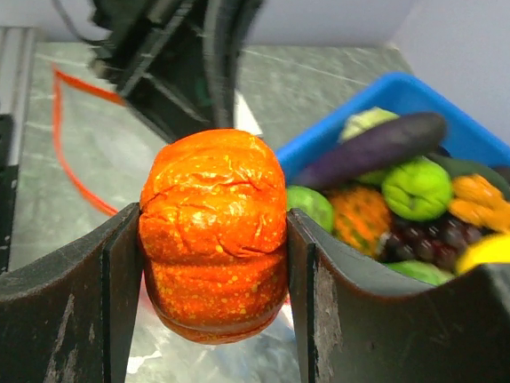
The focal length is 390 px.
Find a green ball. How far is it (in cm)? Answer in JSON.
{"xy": [301, 195], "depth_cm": 40.9}
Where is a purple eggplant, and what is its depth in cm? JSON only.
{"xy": [409, 136], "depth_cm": 39.3}
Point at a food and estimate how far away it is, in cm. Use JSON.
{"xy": [212, 201], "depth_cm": 12.1}
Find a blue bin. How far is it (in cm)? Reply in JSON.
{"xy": [398, 93], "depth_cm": 56.2}
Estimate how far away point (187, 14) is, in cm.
21.1
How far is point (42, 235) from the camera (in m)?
0.462
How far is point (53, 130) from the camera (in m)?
0.547
